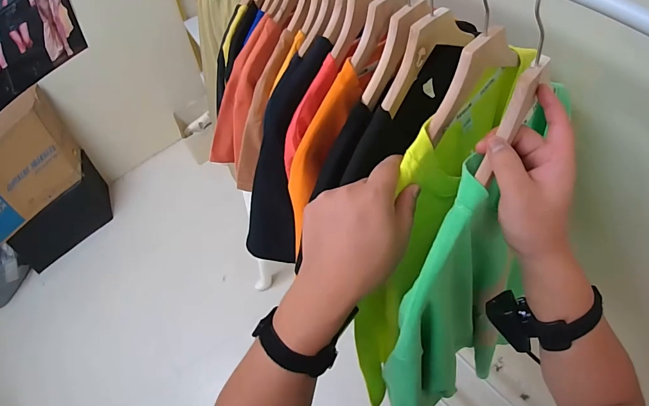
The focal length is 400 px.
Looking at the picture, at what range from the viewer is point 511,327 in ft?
1.110

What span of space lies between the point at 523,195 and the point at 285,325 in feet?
0.694

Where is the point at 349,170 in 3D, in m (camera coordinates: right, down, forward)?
(0.024, -0.031, 0.382)

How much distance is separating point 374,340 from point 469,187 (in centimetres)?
22.0

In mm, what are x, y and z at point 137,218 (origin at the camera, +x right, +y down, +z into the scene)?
(-1106, 103, 2124)

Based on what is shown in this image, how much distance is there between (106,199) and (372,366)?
2.363m

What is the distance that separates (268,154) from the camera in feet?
1.589

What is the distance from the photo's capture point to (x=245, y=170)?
1.993 ft

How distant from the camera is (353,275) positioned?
294mm

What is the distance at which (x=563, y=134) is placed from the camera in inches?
10.27

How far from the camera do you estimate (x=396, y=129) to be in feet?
1.293

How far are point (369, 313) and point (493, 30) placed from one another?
12.04 inches

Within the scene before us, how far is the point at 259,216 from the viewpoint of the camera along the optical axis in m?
0.560

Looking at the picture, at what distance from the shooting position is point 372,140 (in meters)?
0.382

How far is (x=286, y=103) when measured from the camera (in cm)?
45.3

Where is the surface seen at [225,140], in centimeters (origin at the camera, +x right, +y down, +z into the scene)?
(-17.2, -10.2, 65.8)
